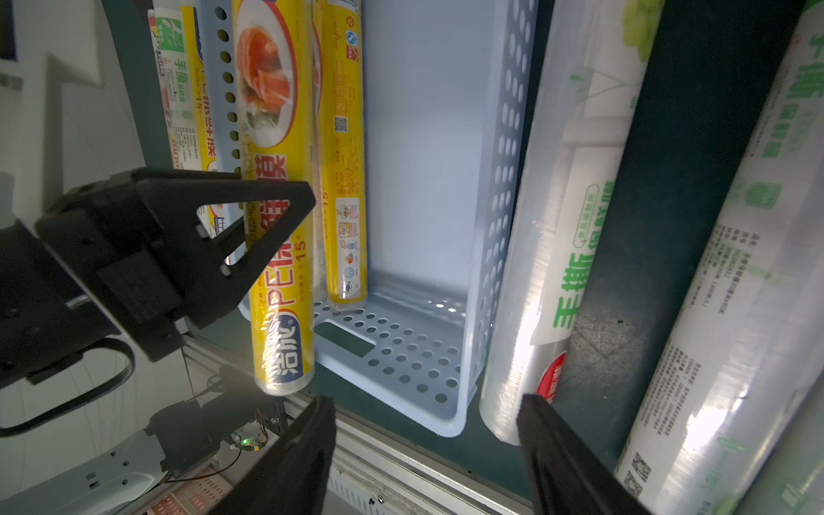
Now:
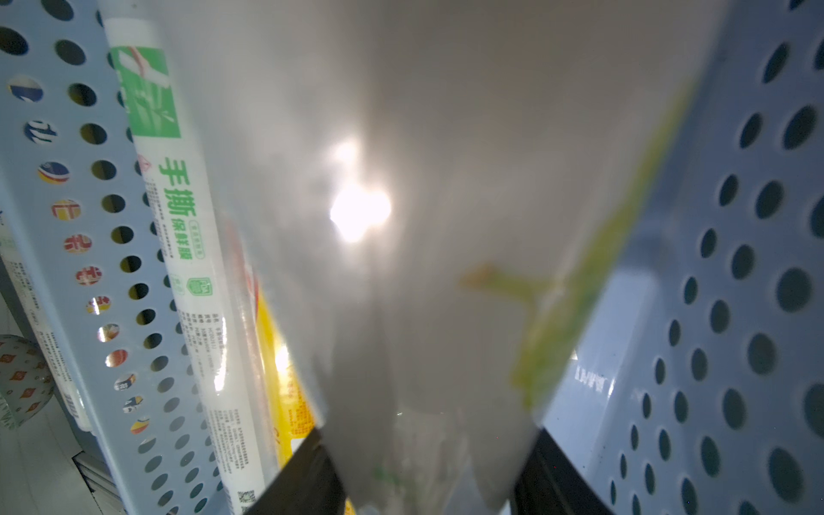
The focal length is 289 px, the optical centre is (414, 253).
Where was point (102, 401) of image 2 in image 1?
[221, 158]
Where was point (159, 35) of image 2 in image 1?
out of view
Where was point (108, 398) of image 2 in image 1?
[224, 158]
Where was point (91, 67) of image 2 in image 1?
out of view
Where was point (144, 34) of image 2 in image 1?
out of view
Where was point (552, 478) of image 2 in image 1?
on the gripper
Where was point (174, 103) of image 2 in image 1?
out of view
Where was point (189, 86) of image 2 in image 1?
out of view
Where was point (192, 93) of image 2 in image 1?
out of view
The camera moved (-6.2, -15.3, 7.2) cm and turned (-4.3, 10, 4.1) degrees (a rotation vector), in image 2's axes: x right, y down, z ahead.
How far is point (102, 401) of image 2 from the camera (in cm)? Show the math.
In image 1: (221, 158)
Lens distortion: small, but non-square pixels can throw off triangulation
Depth ≈ 14.6 cm
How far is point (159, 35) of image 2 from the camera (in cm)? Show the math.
In image 1: out of view, so can't triangulate
Depth ≈ 10.8 cm
